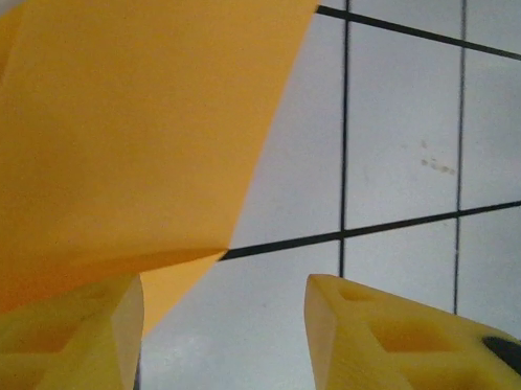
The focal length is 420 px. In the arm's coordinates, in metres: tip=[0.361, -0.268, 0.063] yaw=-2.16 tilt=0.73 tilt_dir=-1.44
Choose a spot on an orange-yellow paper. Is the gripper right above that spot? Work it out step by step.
Orange-yellow paper: pixel (100, 160)
Going straight down, the gripper lands at: (147, 252)
Error right in the image: about -0.017 m
Error up in the image: about 0.029 m
Image right, in the arm's axes = (cos(yaw), sin(yaw)) = (cos(-2.16), sin(-2.16)) = (-0.556, -0.831)
Image up, in the arm's axes = (-sin(yaw), cos(yaw)) = (0.831, -0.556)
Move = error right * image right + error up * image up = -0.017 * (-0.556, -0.831) + 0.029 * (0.831, -0.556) = (0.034, -0.002) m
Target = tip + move = (0.361, -0.268) + (0.034, -0.002) = (0.395, -0.270) m
Distance to move = sqrt(0.034^2 + (-0.002)^2) = 0.034 m
Lined up (within 0.02 m)? 0.034 >= 0.02, so no
